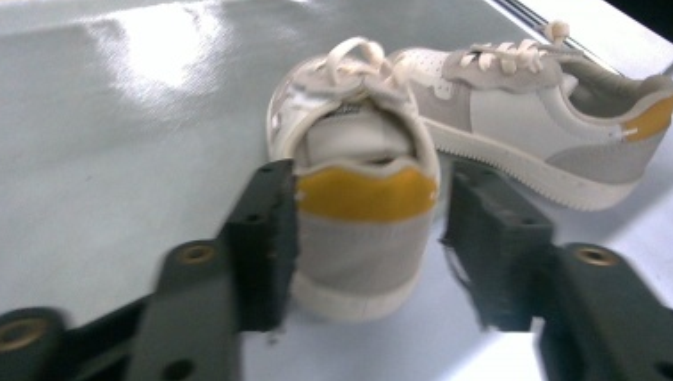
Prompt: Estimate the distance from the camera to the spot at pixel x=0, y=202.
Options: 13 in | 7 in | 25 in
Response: 7 in

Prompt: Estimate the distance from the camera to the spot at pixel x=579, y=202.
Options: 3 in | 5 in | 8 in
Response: 8 in

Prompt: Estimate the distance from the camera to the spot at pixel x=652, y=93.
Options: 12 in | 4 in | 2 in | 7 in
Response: 7 in

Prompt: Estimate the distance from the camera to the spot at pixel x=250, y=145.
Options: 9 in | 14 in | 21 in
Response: 9 in

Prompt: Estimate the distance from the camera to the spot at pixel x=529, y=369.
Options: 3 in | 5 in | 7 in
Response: 7 in

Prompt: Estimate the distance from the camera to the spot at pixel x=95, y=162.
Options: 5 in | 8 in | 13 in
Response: 8 in

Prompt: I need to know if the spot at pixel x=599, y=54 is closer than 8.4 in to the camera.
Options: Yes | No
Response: No

